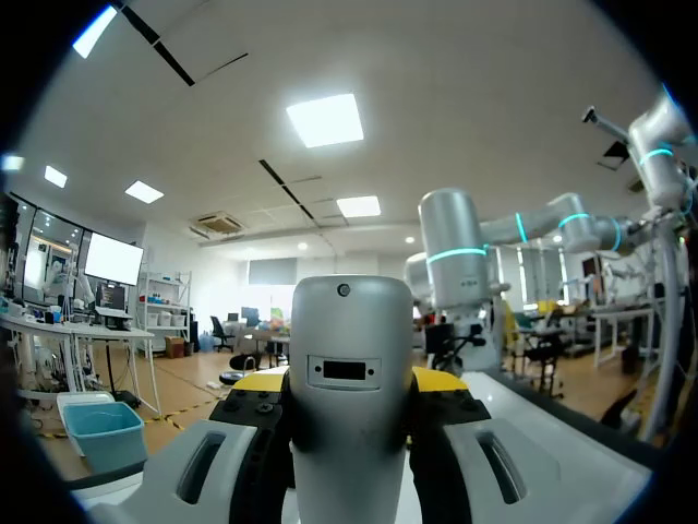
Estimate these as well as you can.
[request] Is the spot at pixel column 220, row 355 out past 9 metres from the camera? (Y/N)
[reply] N
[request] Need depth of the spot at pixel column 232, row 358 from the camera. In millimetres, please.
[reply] 1474 millimetres
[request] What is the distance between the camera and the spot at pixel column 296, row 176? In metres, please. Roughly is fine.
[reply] 2.65 metres
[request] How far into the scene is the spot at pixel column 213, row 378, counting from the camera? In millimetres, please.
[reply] 2526 millimetres
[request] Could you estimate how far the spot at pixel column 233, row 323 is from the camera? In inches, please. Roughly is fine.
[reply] 196 inches
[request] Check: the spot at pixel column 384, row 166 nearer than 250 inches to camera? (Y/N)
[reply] Y
